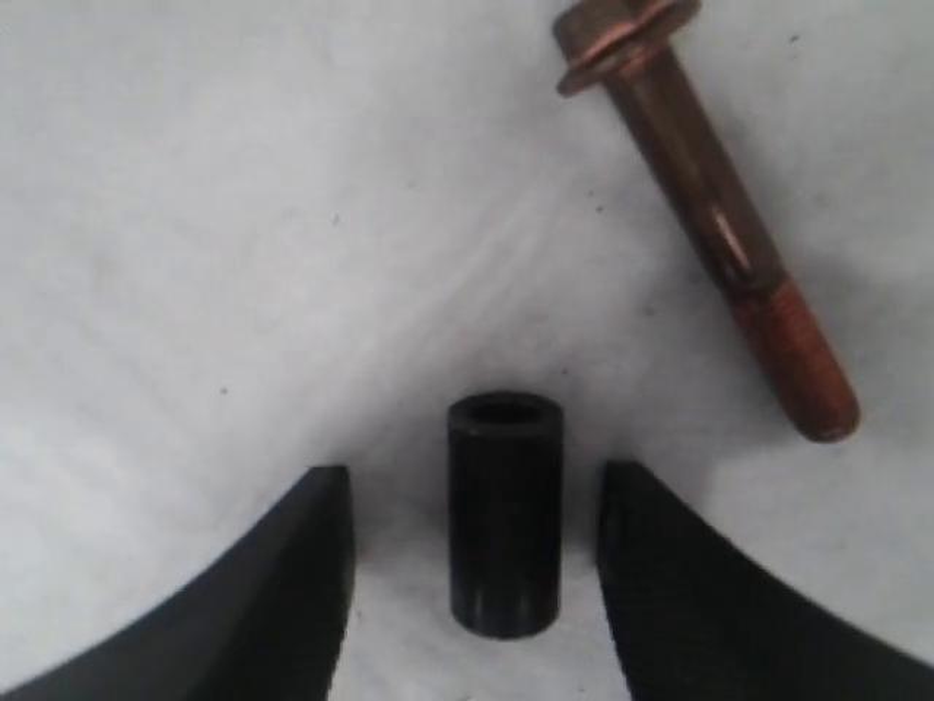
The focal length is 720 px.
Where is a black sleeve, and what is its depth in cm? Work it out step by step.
Position in the image: (502, 535)
Edges: (505, 392), (505, 638)
Apparent size = 638 - 392 = 246 px
Real size ≈ 3.8 cm
Distance = focal length × real size / apparent size = 720 × 3.8 / 246 = 11.1 cm
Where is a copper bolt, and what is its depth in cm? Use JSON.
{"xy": [699, 219], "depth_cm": 10.5}
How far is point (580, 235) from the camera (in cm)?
11.4
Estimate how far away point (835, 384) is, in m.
0.108
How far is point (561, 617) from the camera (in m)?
0.133
